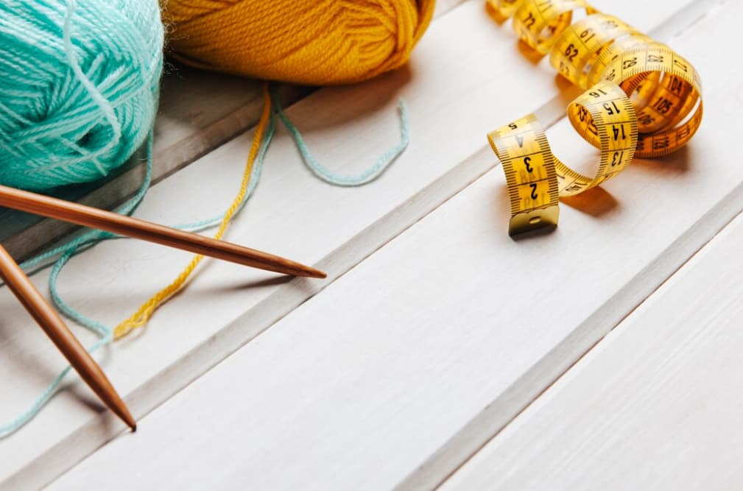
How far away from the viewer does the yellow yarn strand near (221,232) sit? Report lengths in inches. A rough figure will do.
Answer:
17 in
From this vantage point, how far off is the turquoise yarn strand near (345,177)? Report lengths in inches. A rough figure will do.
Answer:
17 in
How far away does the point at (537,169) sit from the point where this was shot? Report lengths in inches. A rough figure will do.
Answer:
16 in
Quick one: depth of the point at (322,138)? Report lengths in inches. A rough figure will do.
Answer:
18 in
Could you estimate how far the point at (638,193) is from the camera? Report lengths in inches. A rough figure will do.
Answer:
17 in
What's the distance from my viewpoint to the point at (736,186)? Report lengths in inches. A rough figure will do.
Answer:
17 in
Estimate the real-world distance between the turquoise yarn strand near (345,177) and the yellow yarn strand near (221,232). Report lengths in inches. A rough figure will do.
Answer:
2 in
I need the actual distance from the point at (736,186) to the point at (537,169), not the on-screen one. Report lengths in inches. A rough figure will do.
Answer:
3 in
